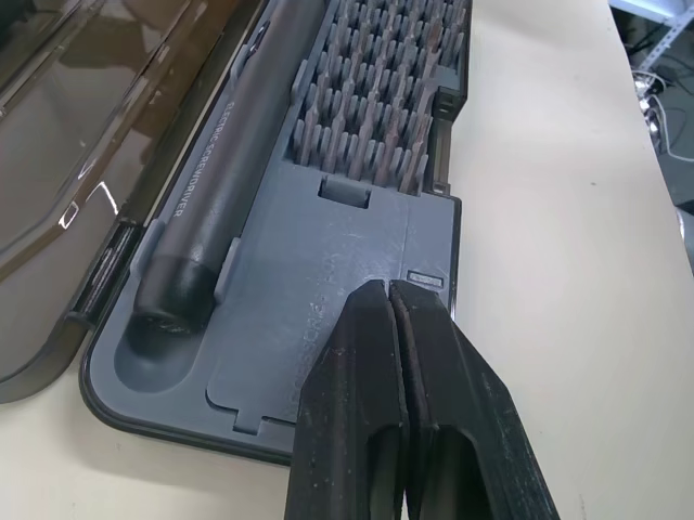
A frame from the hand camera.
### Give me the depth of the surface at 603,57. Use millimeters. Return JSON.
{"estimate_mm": 214}

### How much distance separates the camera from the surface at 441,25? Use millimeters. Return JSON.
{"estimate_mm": 154}

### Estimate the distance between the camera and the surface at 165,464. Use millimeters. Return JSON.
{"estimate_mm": 93}

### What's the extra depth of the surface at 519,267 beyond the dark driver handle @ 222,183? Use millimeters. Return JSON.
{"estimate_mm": 34}

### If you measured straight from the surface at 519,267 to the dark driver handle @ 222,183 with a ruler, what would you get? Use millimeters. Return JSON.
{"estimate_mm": 96}

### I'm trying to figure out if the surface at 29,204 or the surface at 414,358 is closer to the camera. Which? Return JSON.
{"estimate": "surface at 414,358"}

